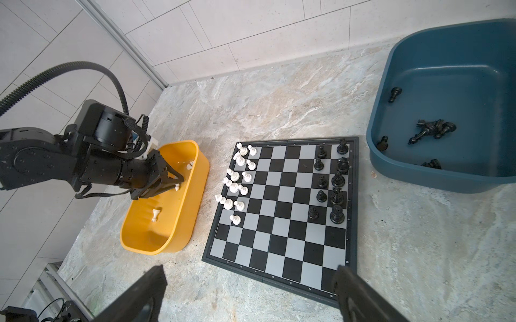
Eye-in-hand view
**In photo terms, if a rope tied to the yellow tray located at 147,237 is pulled rightwards, does the yellow tray located at 147,237 move toward the centre or away from the centre?**
Toward the centre

**Which vertical rule-of-thirds line is the yellow tray located at 147,237 farther from: right or left?**
Right

